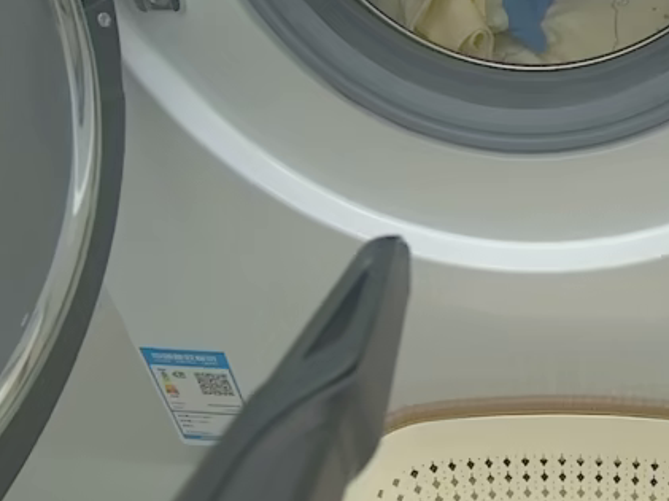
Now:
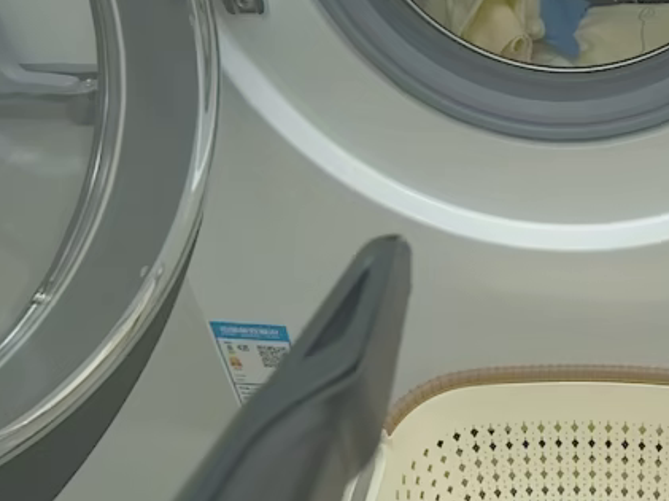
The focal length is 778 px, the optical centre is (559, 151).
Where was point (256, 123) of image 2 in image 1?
[177, 135]
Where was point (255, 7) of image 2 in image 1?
[169, 3]
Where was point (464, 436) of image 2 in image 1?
[423, 473]
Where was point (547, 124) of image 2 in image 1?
[510, 133]
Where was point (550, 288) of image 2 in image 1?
[516, 310]
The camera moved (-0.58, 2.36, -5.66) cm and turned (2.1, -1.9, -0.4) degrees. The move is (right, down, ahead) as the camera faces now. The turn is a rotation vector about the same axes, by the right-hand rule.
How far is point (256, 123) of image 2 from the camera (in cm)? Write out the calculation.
Match in image 1: (177, 135)
Lens distortion: small
With the camera's turn undone = (177, 135) rotated by (-2.1, 1.9, 0.4) degrees = (209, 161)
Disparity in x = 209 - 256 = -47 px
Pixels from centre = 209 - 559 = -350 px
Depth = (focal length * move right - pixels from centre * move ahead) / disparity = (778 * (-0.58) - (-350) * (-5.66)) / (-47) = (-451.24 - 1981) / (-47) = -2432.24 / (-47) = 51.7 cm
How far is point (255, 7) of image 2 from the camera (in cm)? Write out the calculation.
Match in image 1: (169, 3)
Lens distortion: small
With the camera's turn undone = (169, 3) rotated by (-2.1, 1.9, 0.4) degrees = (204, 32)
Disparity in x = 204 - 255 = -51 px
Pixels from centre = 204 - 559 = -355 px
Depth = (focal length * move right - pixels from centre * move ahead) / disparity = (778 * (-0.58) - (-355) * (-5.66)) / (-51) = (-451.24 - 2009.3) / (-51) = -2460.54 / (-51) = 48.2 cm
